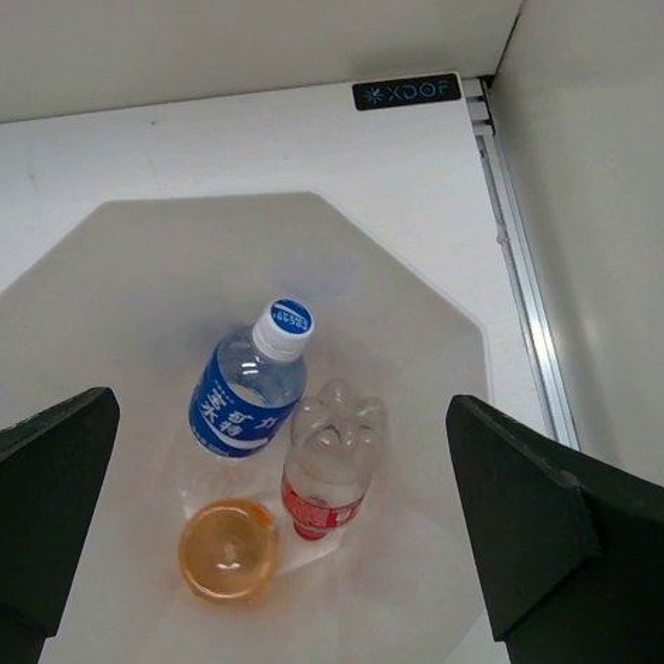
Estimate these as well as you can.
To place the bin @ [93, 326] at the orange bottle @ [229, 551], would a person move it down or up in the picture?
Down
which way do i move the gripper sideways to line up with the orange bottle @ [229, 551]?
Left
To end up at the bin @ [93, 326], should the orange bottle @ [229, 551] be nudged left or right?
Left
Relative to the bin @ [93, 326], where is the blue bottle @ [253, 396] along the camera's left/right, up/down and forward/back axes? In millimeters, please.
Right: 72 millimeters, then down: 38 millimeters, then forward: 49 millimeters
would the gripper's fingertips end up beyond the orange bottle @ [229, 551] after going 20 millimeters forward?
Nope
